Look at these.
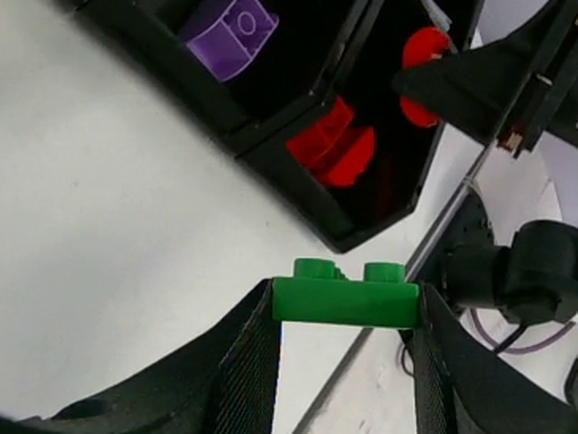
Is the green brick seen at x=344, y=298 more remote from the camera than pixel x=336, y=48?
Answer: no
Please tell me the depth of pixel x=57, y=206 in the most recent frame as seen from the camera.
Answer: 33.8 centimeters
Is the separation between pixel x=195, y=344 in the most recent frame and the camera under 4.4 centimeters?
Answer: no
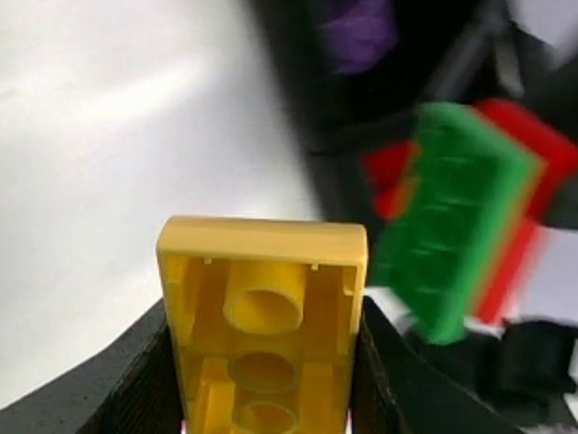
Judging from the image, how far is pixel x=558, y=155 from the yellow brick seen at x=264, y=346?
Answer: 11.3 centimeters
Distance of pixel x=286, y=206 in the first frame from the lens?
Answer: 45.8 centimeters
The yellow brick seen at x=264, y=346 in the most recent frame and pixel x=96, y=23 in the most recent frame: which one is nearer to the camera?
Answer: the yellow brick seen at x=264, y=346 in the most recent frame
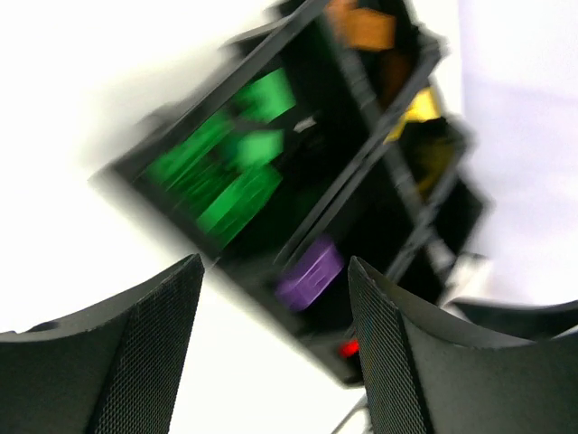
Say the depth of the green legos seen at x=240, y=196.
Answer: 27.3 centimeters
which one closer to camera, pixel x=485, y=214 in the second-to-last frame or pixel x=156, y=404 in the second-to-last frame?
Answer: pixel x=156, y=404 in the second-to-last frame
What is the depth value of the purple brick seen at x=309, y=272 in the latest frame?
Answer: 32.7 centimeters
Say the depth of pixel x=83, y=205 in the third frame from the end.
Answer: 34.8 centimeters
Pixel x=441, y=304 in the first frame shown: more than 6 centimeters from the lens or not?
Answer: yes
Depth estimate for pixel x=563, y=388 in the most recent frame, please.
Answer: 3.7 centimeters
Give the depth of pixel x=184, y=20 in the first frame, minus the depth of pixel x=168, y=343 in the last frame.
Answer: 28.5 centimeters
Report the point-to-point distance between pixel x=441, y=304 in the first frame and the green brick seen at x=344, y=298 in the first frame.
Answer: 2.1 centimeters
